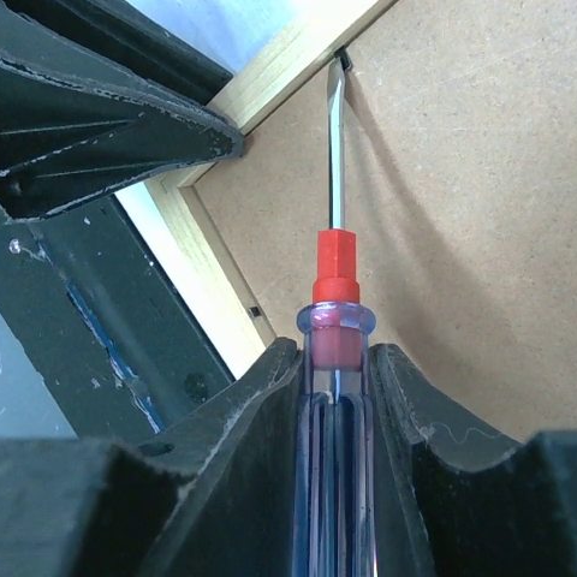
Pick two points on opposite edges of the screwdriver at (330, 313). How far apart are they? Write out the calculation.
True span ≈ 1.8 cm
Opposite edges: (299, 313), (372, 313)
Apparent span = 372 - 299 = 73 px
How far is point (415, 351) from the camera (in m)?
0.184
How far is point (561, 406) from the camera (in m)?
0.164
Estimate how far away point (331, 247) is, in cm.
13.3
